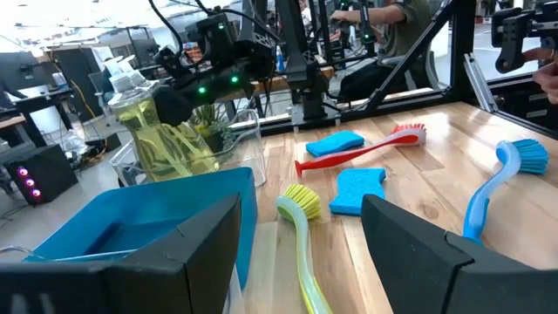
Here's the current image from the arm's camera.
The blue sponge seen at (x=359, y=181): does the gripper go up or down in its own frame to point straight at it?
Down
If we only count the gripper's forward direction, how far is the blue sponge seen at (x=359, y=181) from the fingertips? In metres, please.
0.303 m
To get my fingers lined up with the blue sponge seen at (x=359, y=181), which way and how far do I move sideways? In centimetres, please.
Right by 11.0 cm
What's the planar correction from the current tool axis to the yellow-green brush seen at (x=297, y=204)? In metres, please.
Right by 0.011 m, down by 0.132 m
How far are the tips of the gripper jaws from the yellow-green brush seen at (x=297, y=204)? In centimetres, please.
27.5 cm
